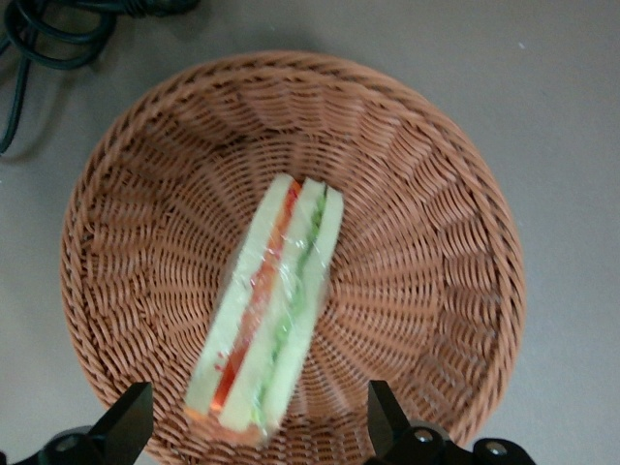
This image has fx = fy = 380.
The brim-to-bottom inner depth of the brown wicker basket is 4 cm.
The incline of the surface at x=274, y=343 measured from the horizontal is 45°.
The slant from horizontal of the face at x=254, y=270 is 48°.
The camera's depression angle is 78°.
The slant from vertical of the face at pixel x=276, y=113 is 32°.
